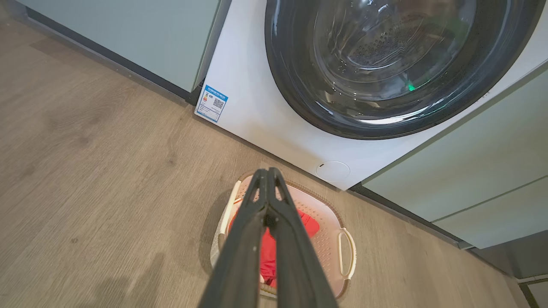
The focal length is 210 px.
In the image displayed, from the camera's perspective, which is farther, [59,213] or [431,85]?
[431,85]

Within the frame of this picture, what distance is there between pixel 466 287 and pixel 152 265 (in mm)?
1255

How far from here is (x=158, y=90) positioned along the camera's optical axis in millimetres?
666

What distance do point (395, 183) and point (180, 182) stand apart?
0.700m

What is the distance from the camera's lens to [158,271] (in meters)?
0.400

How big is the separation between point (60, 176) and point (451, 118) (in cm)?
90.0

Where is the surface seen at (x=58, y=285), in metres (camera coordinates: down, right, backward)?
(0.227, -0.354, -0.321)

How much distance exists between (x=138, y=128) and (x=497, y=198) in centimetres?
121.4

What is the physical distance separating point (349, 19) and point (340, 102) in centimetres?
17.8

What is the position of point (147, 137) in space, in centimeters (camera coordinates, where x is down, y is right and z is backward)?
(-2.8, -33.7, -55.6)

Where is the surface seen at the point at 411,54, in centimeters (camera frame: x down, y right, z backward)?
(-20.1, 29.5, -44.0)

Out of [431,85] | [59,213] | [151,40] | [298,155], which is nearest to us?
[59,213]

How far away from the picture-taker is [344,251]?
0.474 meters

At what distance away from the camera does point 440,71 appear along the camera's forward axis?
1.432 feet

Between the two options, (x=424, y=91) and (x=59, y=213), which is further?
(x=424, y=91)

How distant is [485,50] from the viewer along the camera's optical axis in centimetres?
37.9

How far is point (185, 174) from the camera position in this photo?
0.548 metres

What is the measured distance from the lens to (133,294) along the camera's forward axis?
36.3 centimetres

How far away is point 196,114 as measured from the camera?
0.650 m

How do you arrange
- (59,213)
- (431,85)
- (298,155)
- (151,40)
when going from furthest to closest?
(298,155) > (151,40) > (431,85) > (59,213)

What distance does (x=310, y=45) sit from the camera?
45.1 cm

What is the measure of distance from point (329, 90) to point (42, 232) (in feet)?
2.092

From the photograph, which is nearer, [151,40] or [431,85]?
[431,85]
